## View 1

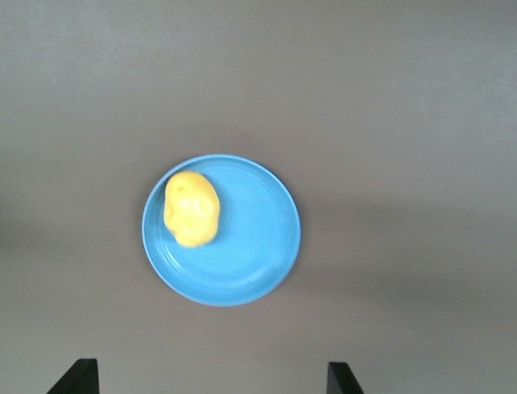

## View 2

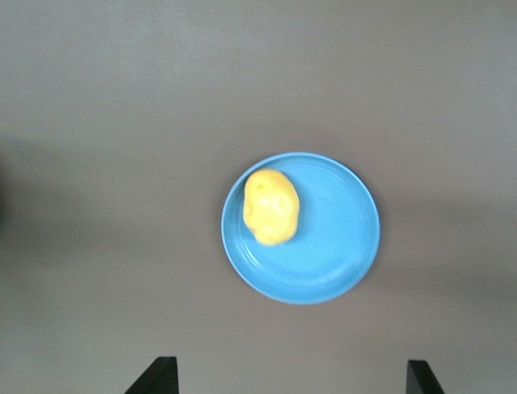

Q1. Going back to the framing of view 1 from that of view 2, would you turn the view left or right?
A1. right

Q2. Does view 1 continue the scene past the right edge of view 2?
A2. yes

